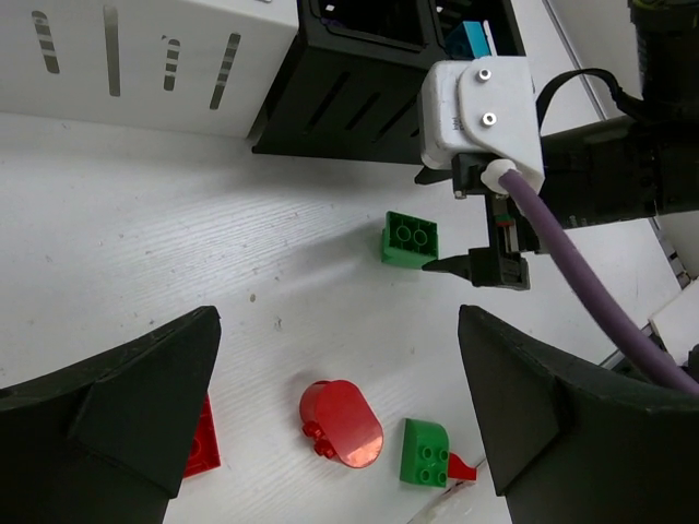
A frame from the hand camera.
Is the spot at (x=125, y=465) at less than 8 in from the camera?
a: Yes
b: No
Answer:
a
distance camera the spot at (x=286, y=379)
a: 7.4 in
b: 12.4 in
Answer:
b
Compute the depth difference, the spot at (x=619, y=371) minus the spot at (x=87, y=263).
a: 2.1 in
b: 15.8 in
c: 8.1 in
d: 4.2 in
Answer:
c
